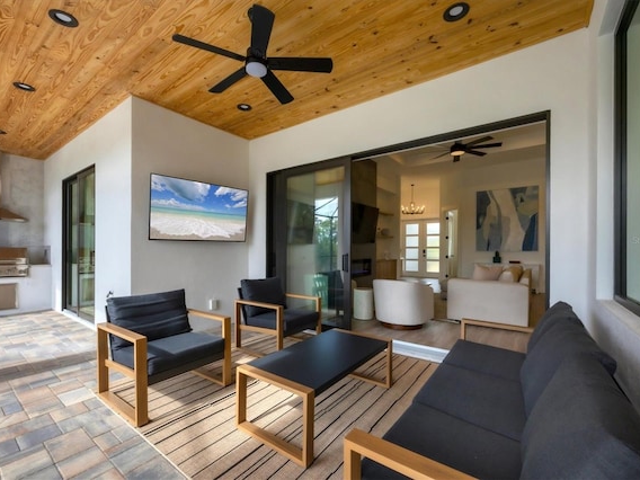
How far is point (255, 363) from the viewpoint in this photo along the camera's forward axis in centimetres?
205

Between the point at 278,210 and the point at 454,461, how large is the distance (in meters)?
3.86

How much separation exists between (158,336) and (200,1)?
2583mm

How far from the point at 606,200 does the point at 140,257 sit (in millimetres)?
4223

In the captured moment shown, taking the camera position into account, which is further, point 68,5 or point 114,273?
point 114,273

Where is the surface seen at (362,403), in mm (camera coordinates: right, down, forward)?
(315, 1237, 2304)

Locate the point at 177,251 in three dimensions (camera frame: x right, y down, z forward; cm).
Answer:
(-184, 15, 387)

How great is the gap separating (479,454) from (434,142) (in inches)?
111

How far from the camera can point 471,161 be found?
7.66m

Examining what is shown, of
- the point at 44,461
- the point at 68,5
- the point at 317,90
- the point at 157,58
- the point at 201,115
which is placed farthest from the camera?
the point at 201,115

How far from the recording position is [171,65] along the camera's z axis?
287 cm

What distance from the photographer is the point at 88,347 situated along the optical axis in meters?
3.44

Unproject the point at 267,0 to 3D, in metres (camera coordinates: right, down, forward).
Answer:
(-0.37, -1.65, 2.10)

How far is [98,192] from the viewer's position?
3987mm

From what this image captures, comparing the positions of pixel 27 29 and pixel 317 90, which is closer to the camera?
pixel 27 29

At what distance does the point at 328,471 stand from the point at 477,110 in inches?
124

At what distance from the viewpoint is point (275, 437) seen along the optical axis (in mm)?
1860

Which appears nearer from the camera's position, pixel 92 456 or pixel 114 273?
pixel 92 456

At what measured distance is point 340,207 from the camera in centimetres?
398

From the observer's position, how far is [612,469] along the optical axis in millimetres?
641

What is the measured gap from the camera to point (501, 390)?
1708 mm

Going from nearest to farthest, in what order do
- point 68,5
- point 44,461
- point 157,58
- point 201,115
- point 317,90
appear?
point 44,461 < point 68,5 < point 157,58 < point 317,90 < point 201,115

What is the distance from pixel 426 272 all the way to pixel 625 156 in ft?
27.1
